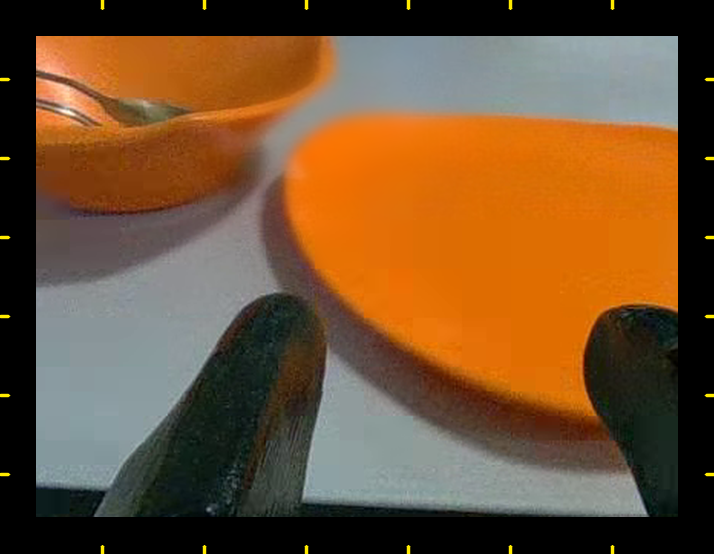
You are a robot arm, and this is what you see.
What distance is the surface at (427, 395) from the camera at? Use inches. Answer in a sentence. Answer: I'd say 7.4 inches.
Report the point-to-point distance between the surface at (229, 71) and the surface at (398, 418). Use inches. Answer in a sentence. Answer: I get 9.0 inches.
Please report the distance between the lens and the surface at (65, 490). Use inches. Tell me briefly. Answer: 6.5 inches, roughly.
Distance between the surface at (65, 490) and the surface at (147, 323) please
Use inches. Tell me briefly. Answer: roughly 2.6 inches
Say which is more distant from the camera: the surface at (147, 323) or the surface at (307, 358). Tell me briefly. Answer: The surface at (147, 323).
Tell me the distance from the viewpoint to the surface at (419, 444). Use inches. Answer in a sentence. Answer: Its depth is about 6.8 inches.
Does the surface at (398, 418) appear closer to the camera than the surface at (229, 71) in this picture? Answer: yes
